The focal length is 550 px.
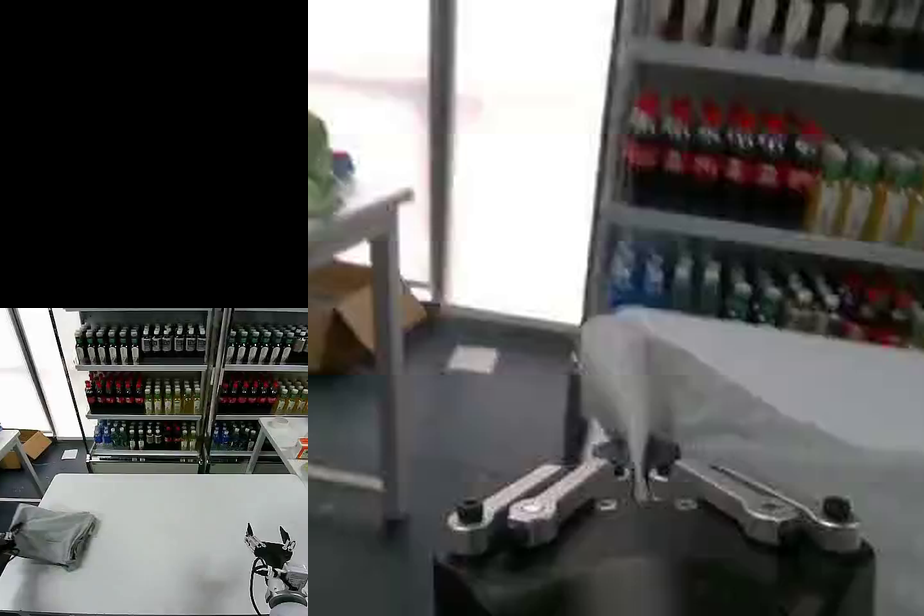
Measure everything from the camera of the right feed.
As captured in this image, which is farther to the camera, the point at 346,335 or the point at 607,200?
the point at 346,335

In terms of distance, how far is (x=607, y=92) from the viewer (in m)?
1.12

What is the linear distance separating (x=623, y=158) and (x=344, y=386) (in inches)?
44.57

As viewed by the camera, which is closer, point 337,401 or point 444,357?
point 337,401

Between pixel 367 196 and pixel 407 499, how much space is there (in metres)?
0.81

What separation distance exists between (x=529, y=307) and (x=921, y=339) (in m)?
1.36

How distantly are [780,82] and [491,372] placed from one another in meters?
1.27

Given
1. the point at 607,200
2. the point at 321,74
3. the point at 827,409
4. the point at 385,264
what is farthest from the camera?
the point at 321,74

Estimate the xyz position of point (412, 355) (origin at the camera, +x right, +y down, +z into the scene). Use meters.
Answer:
(-0.718, 0.169, 1.928)

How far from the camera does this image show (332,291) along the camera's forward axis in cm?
200.8

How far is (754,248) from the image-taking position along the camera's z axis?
5.002 feet

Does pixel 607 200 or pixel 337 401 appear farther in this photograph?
pixel 337 401

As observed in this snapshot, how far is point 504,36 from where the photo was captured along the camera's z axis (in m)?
1.81

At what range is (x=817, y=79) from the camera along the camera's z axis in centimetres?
118.2

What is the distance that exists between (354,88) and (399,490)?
1.44 m

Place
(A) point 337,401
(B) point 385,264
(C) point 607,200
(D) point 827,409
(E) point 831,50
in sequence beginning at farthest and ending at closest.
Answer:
(A) point 337,401 → (C) point 607,200 → (E) point 831,50 → (B) point 385,264 → (D) point 827,409

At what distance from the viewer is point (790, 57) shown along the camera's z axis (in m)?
1.17

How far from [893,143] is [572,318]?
123.2 cm

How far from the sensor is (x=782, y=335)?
0.56 metres

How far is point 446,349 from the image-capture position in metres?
2.01

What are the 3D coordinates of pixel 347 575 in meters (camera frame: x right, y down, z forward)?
(-0.562, 0.558, 1.126)

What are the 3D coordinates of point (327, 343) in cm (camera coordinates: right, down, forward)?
(-90.7, 11.3, 170.4)

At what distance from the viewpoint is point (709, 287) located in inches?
52.66
